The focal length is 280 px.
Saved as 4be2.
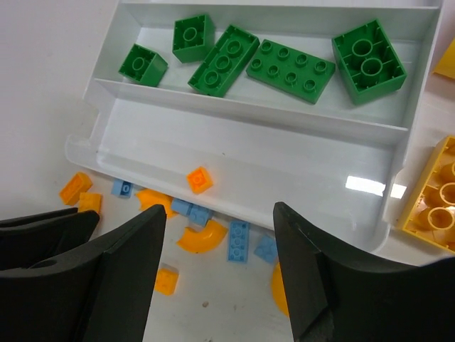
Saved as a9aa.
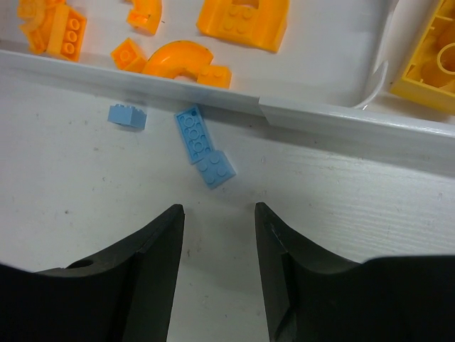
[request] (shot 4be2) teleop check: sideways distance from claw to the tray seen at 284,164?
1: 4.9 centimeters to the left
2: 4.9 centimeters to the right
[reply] 2
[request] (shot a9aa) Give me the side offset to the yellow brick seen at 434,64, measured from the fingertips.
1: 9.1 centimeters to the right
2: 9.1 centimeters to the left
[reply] 1
